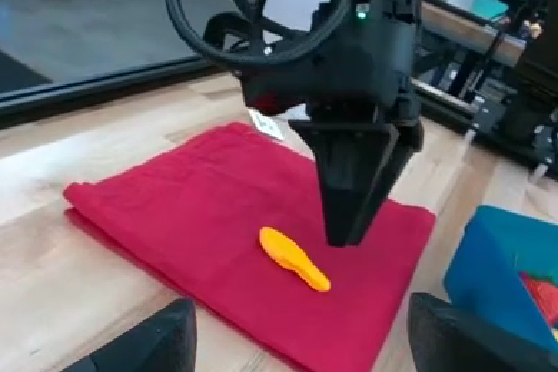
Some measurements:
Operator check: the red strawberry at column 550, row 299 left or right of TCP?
right

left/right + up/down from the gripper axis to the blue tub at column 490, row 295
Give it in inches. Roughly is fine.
6 in to the right, then 4 in down

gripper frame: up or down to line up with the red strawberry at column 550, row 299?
down

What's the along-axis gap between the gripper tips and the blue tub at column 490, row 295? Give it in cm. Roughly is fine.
about 19 cm

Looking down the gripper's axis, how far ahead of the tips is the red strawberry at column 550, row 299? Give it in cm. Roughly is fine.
about 21 cm

